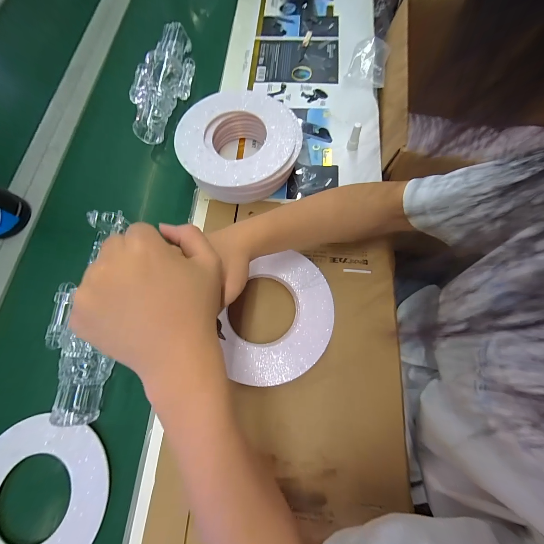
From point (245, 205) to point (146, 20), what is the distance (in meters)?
0.822

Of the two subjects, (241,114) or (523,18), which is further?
(523,18)

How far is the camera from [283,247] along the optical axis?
1.039ft

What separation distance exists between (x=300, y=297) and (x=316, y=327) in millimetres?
47

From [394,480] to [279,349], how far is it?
21.1 centimetres

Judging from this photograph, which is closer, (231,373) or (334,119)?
(231,373)

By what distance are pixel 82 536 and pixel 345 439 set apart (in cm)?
35.0

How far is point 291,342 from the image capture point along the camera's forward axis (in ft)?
1.088

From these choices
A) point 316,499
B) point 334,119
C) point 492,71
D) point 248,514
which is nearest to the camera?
point 248,514

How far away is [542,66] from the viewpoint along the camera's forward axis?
647 mm

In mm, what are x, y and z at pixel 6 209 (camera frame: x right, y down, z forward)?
(-441, -104, 407)

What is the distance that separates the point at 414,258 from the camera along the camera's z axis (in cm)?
64.9

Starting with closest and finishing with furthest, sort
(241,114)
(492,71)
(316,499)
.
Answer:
1. (316,499)
2. (241,114)
3. (492,71)

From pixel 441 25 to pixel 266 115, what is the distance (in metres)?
0.533

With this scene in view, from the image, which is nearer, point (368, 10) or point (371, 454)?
point (371, 454)

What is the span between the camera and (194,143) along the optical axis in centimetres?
39.5

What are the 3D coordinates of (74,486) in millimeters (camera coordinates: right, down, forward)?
(-260, 283, 322)

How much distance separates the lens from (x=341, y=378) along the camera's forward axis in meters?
0.374

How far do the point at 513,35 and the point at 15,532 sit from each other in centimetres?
131.6

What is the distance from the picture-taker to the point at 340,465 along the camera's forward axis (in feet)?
1.041

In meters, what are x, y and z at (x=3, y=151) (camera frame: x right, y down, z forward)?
(-1.612, -0.724, 1.471)

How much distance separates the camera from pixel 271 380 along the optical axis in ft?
1.033

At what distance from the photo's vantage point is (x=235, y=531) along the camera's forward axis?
0.183 meters
